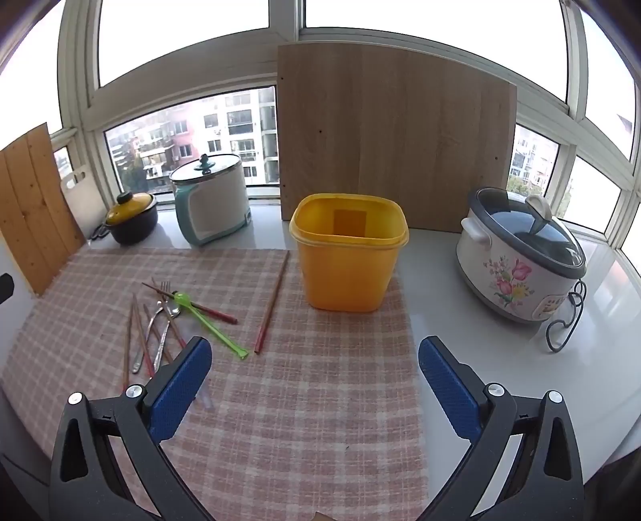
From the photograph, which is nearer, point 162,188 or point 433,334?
point 433,334

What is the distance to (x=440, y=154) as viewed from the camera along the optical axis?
0.443 m

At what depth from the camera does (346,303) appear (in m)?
0.347

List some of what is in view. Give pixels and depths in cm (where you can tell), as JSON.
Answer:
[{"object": "yellow tub", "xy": [347, 252], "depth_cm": 27.6}, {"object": "flowered rice cooker", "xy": [521, 264], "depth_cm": 26.3}, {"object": "black cord", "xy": [579, 312]}, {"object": "white counter", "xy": [440, 313], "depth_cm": 36.0}]

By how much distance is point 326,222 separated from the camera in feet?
1.228

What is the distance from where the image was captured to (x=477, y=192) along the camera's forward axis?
0.372 m

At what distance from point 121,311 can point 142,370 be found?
0.495 feet

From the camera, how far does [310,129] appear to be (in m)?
0.449

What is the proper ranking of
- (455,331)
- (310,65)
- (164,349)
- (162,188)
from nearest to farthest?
(164,349) < (455,331) < (310,65) < (162,188)

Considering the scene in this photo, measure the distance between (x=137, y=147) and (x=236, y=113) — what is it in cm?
37.5

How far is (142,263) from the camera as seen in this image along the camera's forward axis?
45.3 cm

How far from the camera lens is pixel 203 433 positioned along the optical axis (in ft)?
0.726

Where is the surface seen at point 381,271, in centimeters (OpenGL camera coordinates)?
(8.1, -0.6, -29.9)

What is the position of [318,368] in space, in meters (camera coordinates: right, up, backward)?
(0.003, -0.130, -0.296)

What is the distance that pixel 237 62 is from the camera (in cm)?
38.3

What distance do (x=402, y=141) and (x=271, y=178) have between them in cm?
37.0

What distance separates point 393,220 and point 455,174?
0.278 meters

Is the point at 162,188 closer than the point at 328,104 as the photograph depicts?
No
